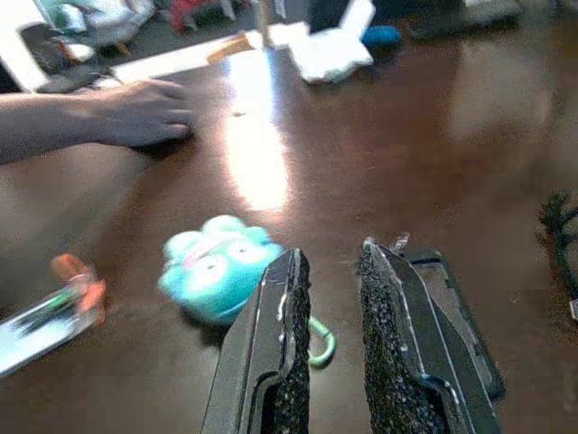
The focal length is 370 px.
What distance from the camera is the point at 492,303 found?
0.22 meters

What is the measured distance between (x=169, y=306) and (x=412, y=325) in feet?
0.78

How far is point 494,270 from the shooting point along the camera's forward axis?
0.787ft

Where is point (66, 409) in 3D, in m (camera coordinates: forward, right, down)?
(0.224, -0.140, 0.119)

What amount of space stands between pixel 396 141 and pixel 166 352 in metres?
0.31

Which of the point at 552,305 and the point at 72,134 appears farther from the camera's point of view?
the point at 72,134

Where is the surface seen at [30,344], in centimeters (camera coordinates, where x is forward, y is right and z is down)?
(27.0, -19.5, 9.5)

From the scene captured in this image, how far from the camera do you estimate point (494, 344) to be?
201mm

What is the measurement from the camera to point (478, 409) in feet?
0.19

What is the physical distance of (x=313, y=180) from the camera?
37.5 cm

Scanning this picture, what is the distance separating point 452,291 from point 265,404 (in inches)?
7.97

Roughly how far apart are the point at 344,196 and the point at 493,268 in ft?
0.47

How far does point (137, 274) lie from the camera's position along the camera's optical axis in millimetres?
309

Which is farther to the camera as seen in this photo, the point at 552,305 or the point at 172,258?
the point at 172,258

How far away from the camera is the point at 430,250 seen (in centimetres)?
26.5

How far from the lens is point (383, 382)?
0.255 feet

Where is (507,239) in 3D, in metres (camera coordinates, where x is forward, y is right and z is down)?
(0.258, 0.152, 0.016)

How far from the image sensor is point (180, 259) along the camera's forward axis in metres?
0.26

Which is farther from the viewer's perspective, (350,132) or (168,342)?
(350,132)

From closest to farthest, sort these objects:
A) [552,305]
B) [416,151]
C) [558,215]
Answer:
[552,305], [558,215], [416,151]

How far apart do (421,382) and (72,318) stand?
0.971 ft

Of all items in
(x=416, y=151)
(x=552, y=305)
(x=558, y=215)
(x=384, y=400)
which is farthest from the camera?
(x=416, y=151)

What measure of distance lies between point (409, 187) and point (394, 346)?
0.28 m
